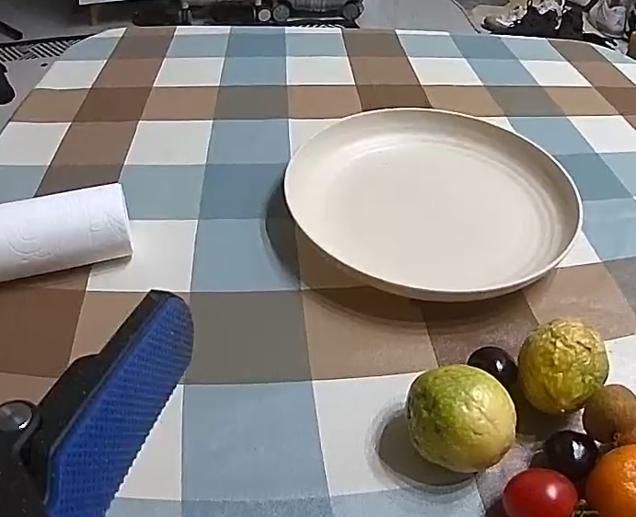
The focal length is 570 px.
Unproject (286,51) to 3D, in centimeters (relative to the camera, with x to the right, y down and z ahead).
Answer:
(-4.3, -24.8, 65.9)

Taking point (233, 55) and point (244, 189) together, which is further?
point (233, 55)

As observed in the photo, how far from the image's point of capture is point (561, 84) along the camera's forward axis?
625 mm

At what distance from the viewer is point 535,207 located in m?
0.440

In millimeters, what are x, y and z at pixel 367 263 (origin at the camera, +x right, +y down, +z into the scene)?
(34, 3, 391)

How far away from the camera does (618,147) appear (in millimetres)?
522

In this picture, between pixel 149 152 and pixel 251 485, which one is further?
pixel 149 152

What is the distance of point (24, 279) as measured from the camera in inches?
14.78

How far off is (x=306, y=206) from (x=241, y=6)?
6.015 ft

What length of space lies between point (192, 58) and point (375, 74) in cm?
22.1

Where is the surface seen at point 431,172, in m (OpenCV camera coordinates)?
(0.097, -0.074, 0.476)

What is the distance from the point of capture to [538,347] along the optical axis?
0.291 metres

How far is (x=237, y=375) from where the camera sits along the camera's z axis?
33.4 centimetres

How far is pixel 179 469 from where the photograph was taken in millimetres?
287

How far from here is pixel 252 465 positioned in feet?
0.958

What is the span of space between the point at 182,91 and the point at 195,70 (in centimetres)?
5.2

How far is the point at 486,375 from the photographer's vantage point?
27.5 centimetres

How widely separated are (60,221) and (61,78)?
0.314m

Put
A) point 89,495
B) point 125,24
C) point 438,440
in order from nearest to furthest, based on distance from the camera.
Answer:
point 89,495 < point 438,440 < point 125,24

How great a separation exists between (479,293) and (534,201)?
0.145 m

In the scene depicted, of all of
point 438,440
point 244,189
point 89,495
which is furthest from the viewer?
point 244,189

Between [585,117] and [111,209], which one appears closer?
[111,209]

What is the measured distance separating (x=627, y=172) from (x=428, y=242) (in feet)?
0.785
